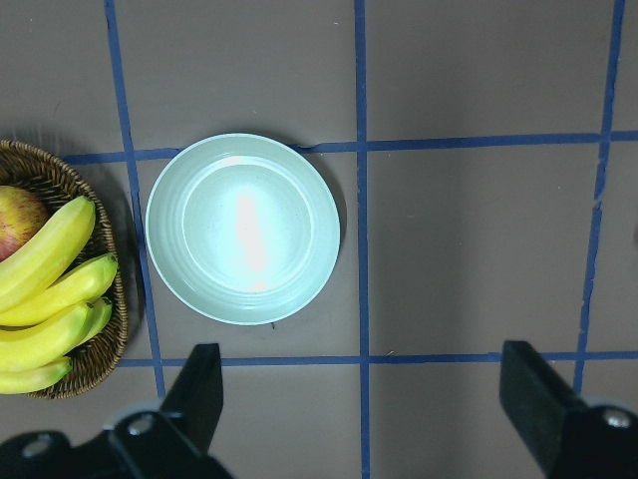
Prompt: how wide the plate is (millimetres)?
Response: 194

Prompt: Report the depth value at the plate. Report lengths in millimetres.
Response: 485

